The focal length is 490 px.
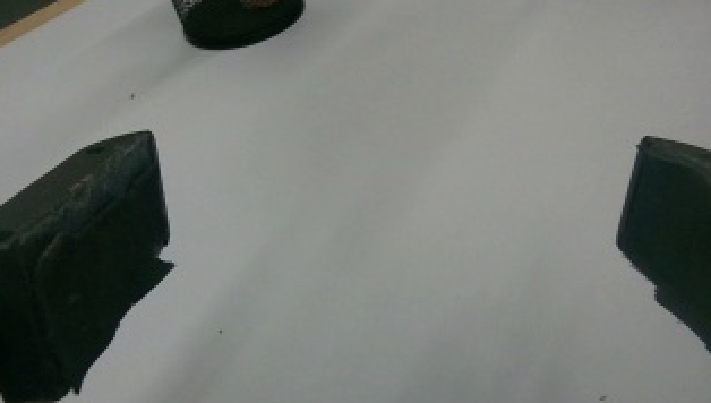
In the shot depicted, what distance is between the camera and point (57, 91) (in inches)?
11.95

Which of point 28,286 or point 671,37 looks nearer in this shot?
point 28,286

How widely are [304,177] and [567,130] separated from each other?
0.371 feet

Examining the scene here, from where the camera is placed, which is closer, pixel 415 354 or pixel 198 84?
pixel 415 354

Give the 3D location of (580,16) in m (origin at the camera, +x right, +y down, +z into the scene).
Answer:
(0.125, -0.102, 0.265)

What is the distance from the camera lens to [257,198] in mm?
208

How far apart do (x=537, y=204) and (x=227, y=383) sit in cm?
12.2

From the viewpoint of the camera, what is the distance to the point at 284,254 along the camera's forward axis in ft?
0.604

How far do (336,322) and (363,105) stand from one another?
0.389 ft

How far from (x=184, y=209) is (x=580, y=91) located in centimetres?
18.4

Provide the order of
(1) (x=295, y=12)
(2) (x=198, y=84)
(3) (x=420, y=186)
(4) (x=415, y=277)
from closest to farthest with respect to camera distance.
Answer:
(4) (x=415, y=277)
(3) (x=420, y=186)
(2) (x=198, y=84)
(1) (x=295, y=12)

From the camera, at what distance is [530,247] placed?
0.168m

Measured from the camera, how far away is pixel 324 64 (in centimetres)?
27.3

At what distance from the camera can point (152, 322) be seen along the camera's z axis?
173 mm

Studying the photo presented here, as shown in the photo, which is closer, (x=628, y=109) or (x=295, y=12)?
(x=628, y=109)

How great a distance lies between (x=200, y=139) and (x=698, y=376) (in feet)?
0.710

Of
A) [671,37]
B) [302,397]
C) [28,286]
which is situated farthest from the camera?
[671,37]

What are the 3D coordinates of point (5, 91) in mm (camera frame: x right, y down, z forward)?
(-229, -72, 316)

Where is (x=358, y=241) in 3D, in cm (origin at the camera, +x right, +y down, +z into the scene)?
(0.1, 1.4, 18.3)

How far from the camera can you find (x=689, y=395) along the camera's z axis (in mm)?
129

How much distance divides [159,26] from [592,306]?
0.331 meters

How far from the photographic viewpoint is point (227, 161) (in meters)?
0.228

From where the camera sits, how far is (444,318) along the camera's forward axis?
6.13 inches
